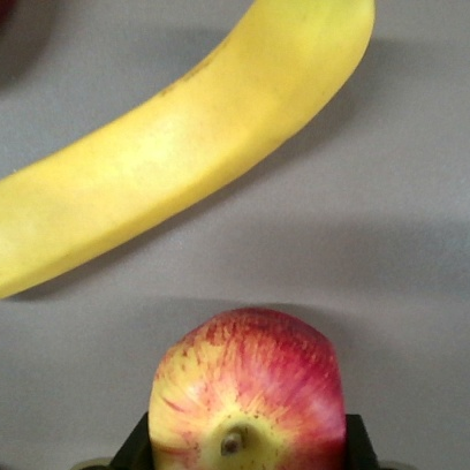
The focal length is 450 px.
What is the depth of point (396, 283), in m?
0.194
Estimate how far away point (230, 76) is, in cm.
14.2
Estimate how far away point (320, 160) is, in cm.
18.8
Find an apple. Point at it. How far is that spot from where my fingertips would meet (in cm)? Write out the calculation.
Where the fingertips would meet: pixel (252, 450), depth ≈ 16.4 cm
Apple: pixel (247, 422), depth ≈ 13.2 cm
Forward = object depth − fingertip depth = 13.2 − 16.4 = -3.2 cm
Right of the fingertips ≈ 0.1 cm
Down from the fingertips ≈ -2.1 cm
Distance = √(forward² + right² + down²) = √((-3.2)² + 0.1² + (-2.1)²) = 3.8 cm
